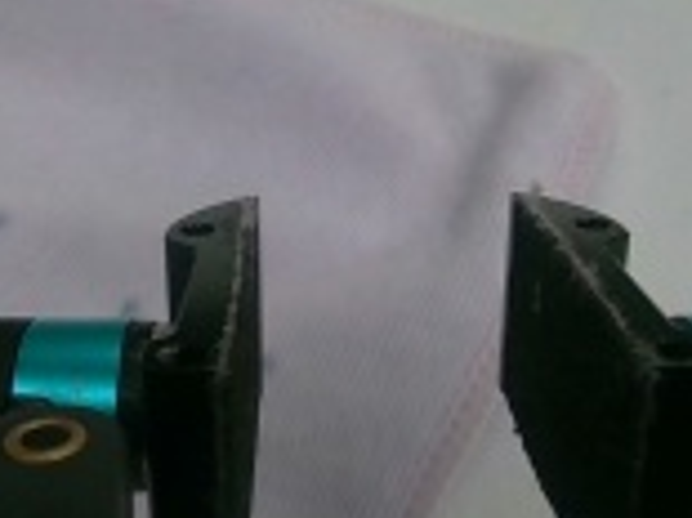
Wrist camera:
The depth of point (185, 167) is 17.3 centimeters.
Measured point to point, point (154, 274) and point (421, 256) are 4.5 centimeters apart.
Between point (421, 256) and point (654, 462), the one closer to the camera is point (654, 462).
